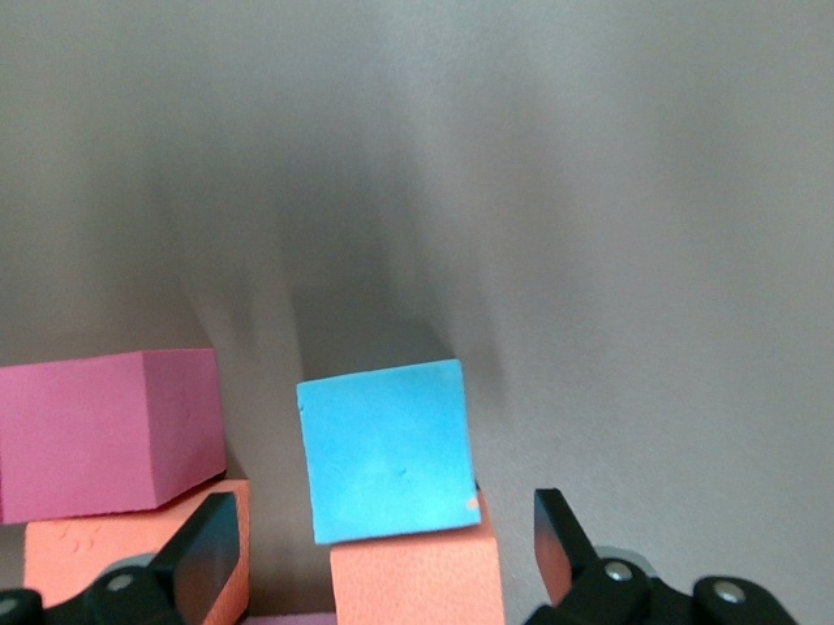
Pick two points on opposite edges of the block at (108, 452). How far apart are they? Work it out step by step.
Actual span ≈ 5.8 cm
Endpoints: (99, 357), (115, 512)
Span in pixels = √((115 - 99)² + (512 - 357)²) = 156 px
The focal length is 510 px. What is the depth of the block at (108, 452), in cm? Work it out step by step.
Distance from the camera = focal length · actual span / span in pixels = 510 · 5.8 / 156 = 19.0 cm
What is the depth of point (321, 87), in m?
0.258
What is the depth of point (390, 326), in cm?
24.7
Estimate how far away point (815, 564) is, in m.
0.230
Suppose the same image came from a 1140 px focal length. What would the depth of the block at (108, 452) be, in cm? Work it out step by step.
Distance from the camera = focal length · actual span / span in pixels = 1140 · 5.8 / 156 = 42.4 cm
